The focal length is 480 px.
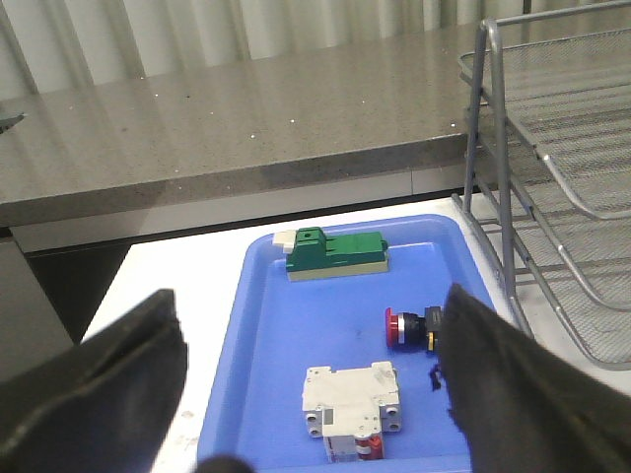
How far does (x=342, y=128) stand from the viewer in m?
0.721

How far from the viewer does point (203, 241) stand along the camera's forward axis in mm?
688

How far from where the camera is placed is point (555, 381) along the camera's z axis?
7.3cm

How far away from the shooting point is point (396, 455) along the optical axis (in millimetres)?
374

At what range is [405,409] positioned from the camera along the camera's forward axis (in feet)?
1.330

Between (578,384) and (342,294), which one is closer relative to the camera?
(578,384)

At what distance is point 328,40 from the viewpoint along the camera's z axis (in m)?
1.163

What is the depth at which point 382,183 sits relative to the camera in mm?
681

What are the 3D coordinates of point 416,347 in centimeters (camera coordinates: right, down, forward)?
(9.5, 12.6, 45.9)

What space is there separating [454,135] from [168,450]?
1.595 ft

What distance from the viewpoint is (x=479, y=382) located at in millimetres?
95

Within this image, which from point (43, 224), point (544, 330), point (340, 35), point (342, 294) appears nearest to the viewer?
point (544, 330)

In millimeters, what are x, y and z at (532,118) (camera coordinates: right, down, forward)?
(219, -97, 493)

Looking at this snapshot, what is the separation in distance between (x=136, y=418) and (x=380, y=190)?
61.9 cm

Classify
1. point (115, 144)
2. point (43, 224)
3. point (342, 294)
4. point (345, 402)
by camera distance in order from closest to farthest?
point (345, 402) → point (342, 294) → point (43, 224) → point (115, 144)

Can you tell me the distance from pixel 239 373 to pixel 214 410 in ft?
0.161

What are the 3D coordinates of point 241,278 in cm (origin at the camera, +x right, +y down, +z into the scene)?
(-8.6, 7.3, 55.1)

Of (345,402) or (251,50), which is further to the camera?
(251,50)

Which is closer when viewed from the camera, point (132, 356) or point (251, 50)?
point (132, 356)

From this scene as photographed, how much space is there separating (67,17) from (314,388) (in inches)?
44.94

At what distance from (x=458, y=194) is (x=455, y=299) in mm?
613

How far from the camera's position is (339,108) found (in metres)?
0.795

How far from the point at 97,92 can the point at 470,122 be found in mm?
939
